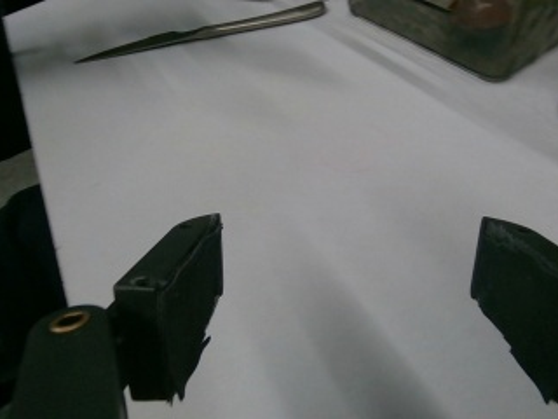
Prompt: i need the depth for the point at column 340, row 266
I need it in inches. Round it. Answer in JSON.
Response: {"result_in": 7}

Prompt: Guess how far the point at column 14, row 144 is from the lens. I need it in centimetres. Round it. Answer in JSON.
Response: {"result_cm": 120}

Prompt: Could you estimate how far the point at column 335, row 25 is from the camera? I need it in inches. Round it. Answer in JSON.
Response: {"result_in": 12}

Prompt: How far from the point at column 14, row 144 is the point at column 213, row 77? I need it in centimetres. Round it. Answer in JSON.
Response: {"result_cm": 118}

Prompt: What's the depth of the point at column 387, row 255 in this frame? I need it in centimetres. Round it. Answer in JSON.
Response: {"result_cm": 17}

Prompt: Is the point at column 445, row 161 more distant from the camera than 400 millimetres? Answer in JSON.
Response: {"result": false}

